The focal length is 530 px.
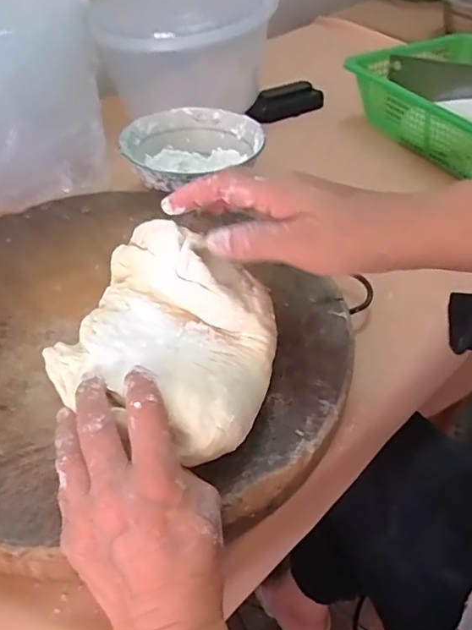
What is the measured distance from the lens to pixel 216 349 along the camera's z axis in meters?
0.32

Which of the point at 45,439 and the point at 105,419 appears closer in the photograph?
the point at 105,419

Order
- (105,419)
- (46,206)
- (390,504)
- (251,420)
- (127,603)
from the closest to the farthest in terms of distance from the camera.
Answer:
(127,603) < (105,419) < (251,420) < (390,504) < (46,206)

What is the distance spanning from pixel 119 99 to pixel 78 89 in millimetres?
187

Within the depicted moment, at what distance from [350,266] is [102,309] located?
0.530ft

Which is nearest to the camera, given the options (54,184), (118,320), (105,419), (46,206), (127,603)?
(127,603)

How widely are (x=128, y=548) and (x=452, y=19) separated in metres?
0.94

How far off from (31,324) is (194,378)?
0.548 feet

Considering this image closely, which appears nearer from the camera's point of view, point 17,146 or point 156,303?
point 156,303

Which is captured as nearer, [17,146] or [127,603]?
[127,603]

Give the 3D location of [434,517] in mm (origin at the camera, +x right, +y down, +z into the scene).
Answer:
(173, 179, 444)

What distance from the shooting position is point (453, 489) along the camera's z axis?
46.1 centimetres

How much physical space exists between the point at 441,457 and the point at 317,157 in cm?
40.4

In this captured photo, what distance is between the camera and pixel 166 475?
0.795 feet

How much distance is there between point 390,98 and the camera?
2.219 ft

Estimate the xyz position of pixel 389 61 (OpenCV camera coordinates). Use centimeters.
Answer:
(19.3, -31.3, 72.4)

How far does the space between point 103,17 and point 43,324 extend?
16.09 inches

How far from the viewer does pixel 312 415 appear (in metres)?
0.33

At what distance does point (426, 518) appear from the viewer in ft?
1.45

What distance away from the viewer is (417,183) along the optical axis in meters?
0.69

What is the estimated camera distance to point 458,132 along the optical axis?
0.60m

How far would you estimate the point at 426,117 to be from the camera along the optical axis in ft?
2.11

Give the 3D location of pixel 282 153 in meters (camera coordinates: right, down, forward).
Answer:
(0.056, -0.194, 0.692)
